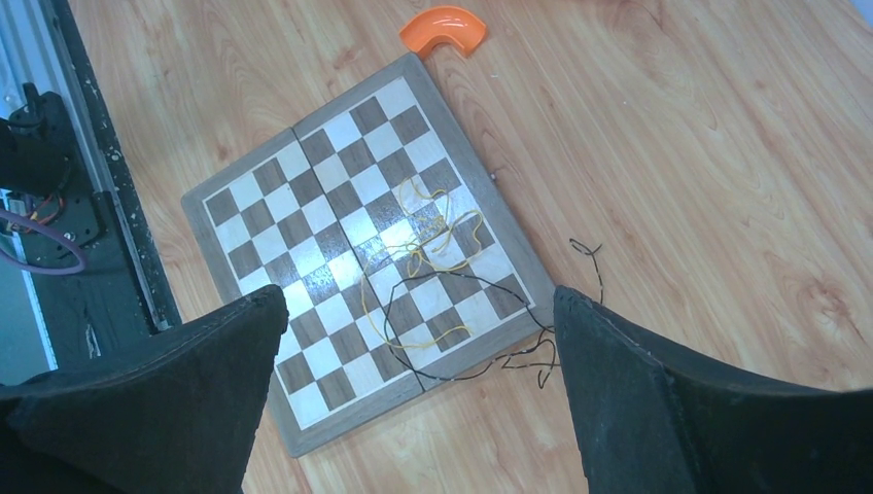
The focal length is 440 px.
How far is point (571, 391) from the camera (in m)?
0.125
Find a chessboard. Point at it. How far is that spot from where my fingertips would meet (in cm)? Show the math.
Where the fingertips would meet: pixel (414, 298), depth ≈ 14.9 cm
Chessboard: pixel (358, 208), depth ≈ 42.0 cm
Ahead = object depth - fingertip depth = 42.0 - 14.9 = 27.1 cm
Right of the fingertips ≈ -6.4 cm
Down from the fingertips ≈ -5.2 cm
Straight-line distance = √(ahead² + right² + down²) = √(27.1² + (-6.4)² + (-5.2)²) = 28.3 cm
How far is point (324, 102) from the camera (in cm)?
46.9
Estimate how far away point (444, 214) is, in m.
0.404
